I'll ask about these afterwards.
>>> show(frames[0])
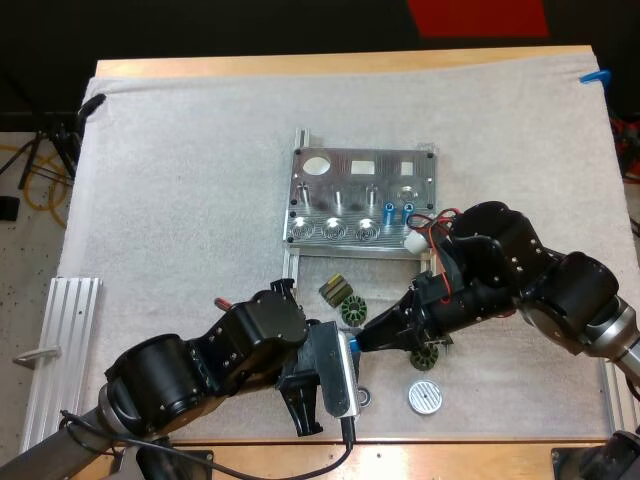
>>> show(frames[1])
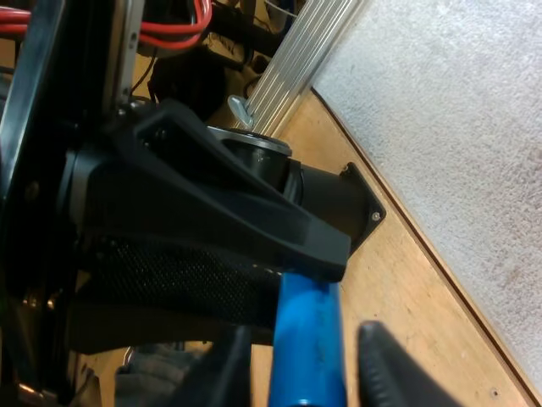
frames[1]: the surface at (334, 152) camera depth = 55.2 centimeters.
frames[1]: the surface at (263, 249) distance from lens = 14.2 centimeters.
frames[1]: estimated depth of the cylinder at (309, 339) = 11.7 centimeters.
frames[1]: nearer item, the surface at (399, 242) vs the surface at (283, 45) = The surface at (399, 242).
